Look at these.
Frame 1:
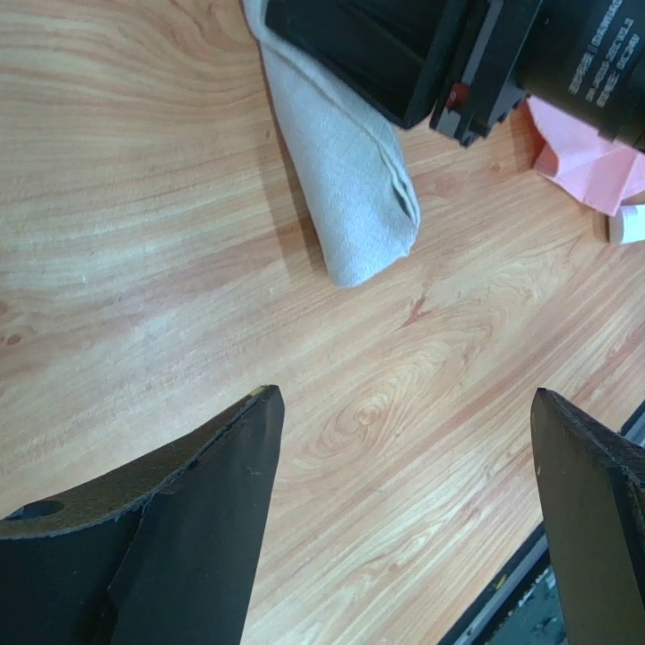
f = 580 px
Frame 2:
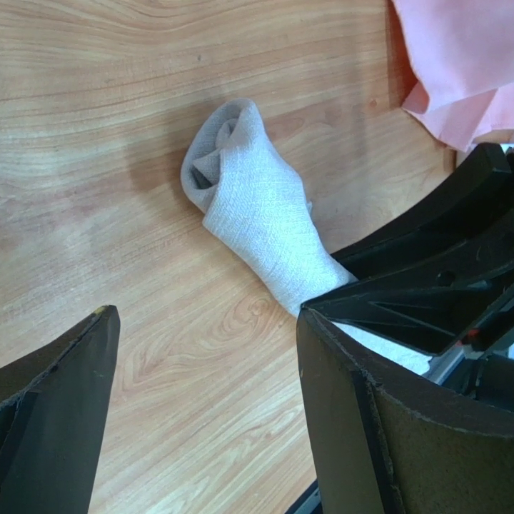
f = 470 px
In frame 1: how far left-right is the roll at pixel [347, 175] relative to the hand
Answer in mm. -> Just about 27 mm to the left.
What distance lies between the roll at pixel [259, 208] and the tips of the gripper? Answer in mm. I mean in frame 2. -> approx 86 mm
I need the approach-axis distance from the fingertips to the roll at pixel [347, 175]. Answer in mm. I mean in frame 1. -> 125 mm.
